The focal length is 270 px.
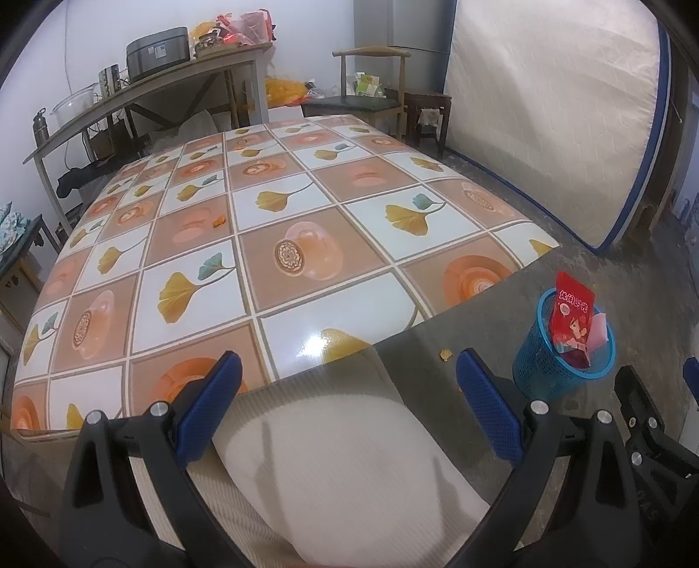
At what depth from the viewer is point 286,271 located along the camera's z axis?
18.6cm

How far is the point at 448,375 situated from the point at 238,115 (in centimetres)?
182.5

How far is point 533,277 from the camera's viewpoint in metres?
0.833

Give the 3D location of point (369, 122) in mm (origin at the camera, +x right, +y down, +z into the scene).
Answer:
(80, -666, 1000)

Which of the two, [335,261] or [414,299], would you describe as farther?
[335,261]

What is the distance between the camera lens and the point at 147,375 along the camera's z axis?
0.125m

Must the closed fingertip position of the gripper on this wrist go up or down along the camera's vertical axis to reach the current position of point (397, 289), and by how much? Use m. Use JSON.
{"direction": "up", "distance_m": 0.028}

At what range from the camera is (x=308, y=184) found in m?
0.285

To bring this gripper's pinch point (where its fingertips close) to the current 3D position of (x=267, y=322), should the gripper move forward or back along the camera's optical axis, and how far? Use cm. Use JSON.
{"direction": "forward", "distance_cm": 2.6}

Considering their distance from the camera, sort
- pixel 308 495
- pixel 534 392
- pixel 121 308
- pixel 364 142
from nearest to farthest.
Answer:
pixel 308 495 < pixel 121 308 < pixel 364 142 < pixel 534 392

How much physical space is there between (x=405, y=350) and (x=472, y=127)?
1.554 m

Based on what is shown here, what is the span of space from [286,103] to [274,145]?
161.9cm

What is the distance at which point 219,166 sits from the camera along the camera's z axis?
354 millimetres

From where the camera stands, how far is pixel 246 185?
0.296 meters

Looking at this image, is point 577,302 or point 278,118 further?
point 278,118

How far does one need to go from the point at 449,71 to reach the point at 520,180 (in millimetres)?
973

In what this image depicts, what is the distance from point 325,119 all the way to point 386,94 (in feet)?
3.733

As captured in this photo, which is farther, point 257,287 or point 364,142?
point 364,142

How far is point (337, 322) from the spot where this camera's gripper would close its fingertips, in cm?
2.8

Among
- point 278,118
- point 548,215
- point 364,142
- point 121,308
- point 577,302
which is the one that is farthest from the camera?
point 278,118

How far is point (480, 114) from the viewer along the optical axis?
4.349 feet

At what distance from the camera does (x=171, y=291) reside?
6.89 inches

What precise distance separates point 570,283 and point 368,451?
59.6 cm

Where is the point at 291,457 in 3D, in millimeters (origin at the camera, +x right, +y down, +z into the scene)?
(-35, 106, 131)

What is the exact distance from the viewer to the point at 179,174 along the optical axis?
0.353m

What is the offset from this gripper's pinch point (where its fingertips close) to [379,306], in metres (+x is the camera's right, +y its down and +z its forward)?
(0.018, -0.018, 0.033)

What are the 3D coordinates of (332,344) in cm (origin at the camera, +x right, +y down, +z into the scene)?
(-1.0, 3.6, 14.6)
